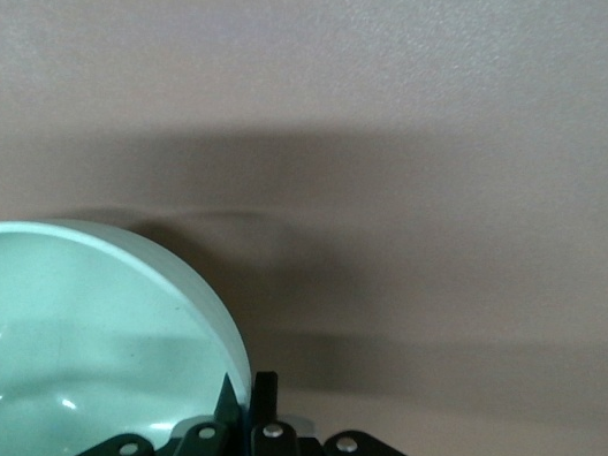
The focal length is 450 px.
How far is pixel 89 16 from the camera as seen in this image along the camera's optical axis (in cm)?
16.1

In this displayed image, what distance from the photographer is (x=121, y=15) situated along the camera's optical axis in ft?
0.524

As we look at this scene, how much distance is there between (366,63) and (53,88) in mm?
121

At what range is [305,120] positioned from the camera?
0.163m

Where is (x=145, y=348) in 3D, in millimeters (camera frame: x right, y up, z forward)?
(-67, -51, 185)

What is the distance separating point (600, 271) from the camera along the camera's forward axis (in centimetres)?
16.7

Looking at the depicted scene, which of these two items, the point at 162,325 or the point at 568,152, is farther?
the point at 162,325

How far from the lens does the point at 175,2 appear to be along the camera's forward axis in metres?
0.157

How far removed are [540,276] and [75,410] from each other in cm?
19.6

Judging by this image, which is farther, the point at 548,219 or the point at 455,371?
the point at 455,371

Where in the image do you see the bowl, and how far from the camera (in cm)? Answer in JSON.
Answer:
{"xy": [48, 335], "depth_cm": 18.0}

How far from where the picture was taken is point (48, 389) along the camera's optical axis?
0.181 metres

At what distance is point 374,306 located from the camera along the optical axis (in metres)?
0.180

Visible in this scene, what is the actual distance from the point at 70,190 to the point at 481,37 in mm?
166

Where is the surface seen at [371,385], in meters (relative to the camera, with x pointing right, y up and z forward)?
(0.028, -0.067, 0.190)

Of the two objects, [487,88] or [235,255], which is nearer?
[487,88]

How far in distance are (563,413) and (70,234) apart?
0.646 feet

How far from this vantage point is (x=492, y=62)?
5.97 inches
